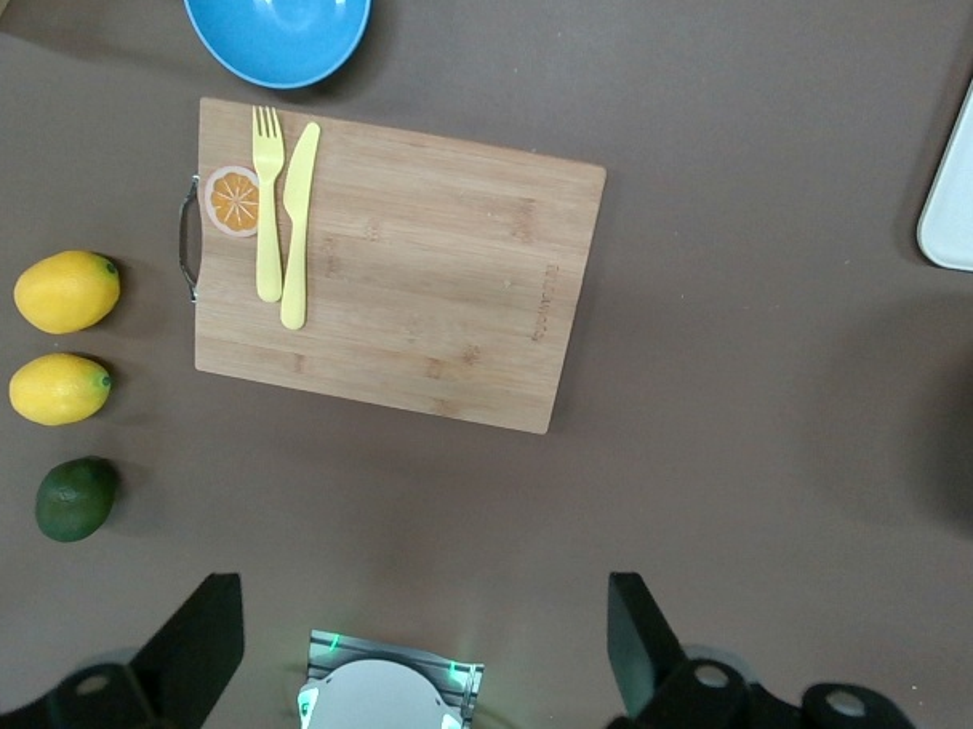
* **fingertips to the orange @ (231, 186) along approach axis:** 0.360 m
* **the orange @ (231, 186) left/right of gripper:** left
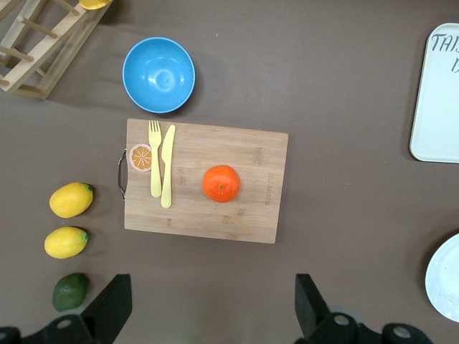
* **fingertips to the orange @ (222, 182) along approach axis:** 0.359 m
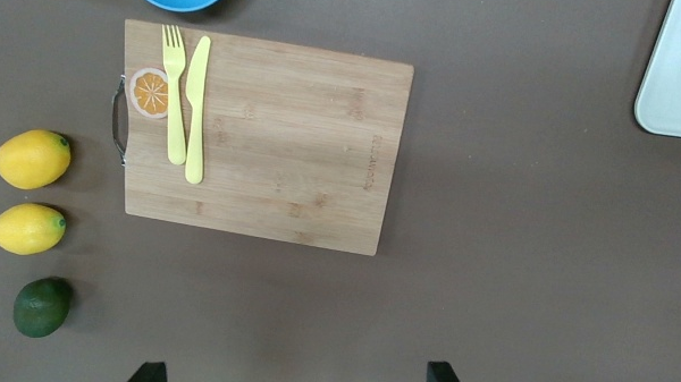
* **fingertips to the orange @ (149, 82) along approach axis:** 0.359 m
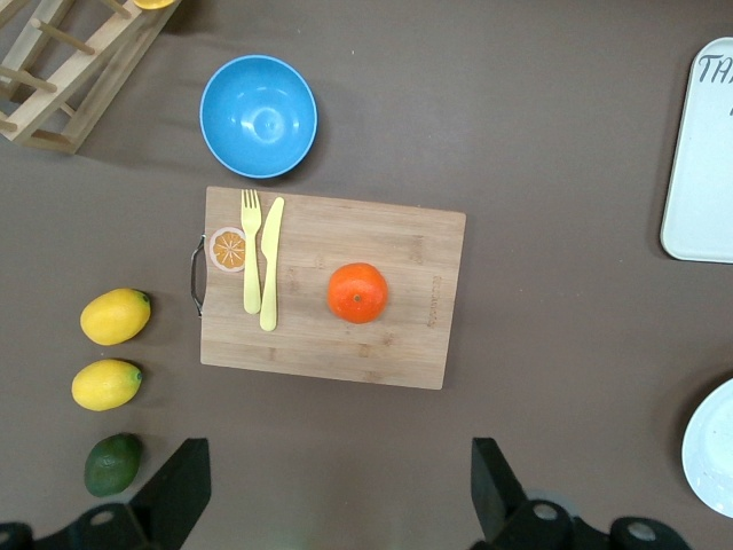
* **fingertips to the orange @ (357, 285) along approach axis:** 0.356 m
